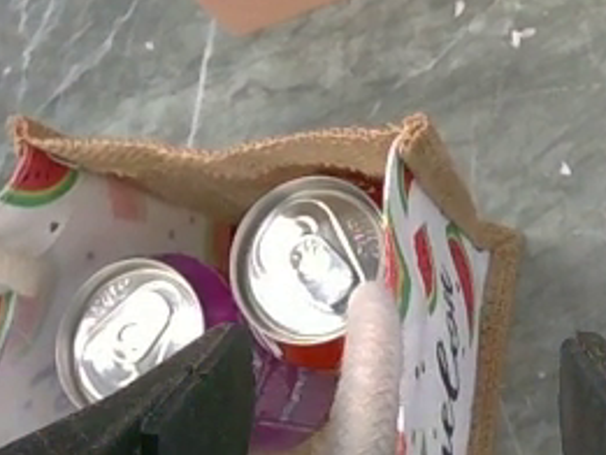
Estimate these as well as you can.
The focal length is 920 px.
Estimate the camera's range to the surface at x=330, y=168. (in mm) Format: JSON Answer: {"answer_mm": 287}
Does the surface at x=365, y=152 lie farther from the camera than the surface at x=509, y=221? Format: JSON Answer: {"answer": false}
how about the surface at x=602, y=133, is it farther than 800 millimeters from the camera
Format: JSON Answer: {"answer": false}
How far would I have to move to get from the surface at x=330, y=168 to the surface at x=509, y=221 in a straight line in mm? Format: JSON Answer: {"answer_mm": 127}
